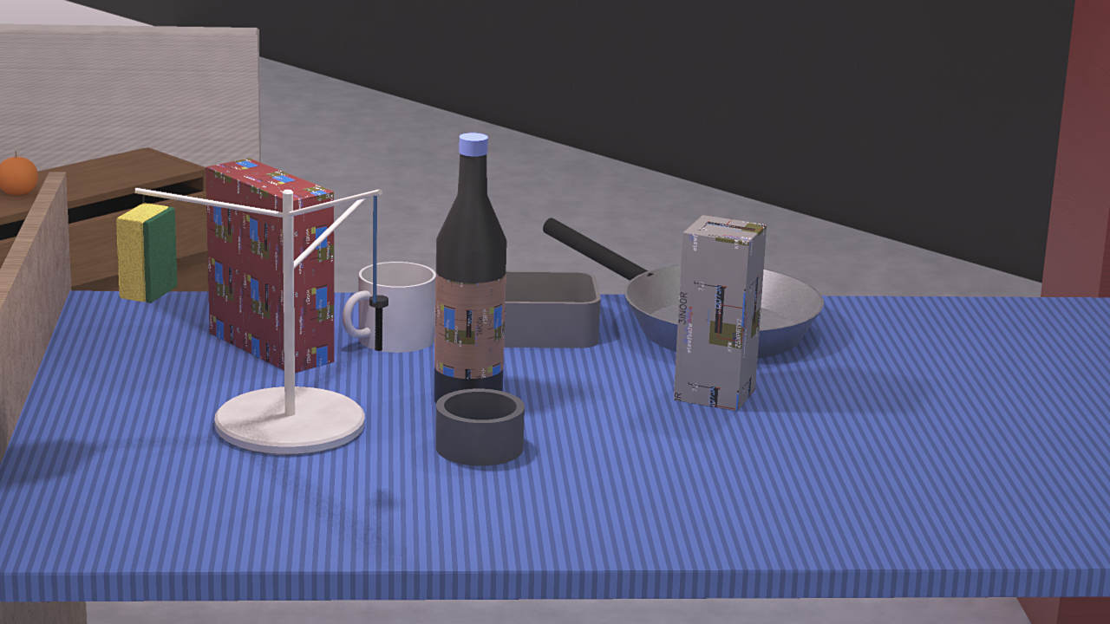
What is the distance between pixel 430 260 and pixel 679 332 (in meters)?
2.501

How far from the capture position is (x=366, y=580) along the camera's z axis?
201.6 centimetres

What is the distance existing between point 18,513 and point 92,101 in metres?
2.390

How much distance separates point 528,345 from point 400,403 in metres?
0.228

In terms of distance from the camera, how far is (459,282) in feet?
7.620

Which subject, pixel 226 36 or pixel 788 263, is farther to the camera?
pixel 788 263

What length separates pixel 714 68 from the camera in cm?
535.9

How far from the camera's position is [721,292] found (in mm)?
2363

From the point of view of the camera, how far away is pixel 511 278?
104.25 inches

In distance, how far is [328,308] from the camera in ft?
8.105

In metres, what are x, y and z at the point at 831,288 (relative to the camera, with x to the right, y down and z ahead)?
(0.605, -0.052, 4.774)

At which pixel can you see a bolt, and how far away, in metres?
(379, 305), 2.150 metres

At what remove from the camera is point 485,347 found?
7.714 feet

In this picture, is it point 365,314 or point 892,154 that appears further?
point 892,154

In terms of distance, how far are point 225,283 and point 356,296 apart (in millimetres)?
156

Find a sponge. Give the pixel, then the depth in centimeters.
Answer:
(146, 252), 216.6 centimeters

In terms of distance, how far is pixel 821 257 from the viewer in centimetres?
496.7

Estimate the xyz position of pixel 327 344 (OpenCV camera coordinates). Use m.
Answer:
(-0.260, 0.037, 2.484)

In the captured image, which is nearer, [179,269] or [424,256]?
[179,269]
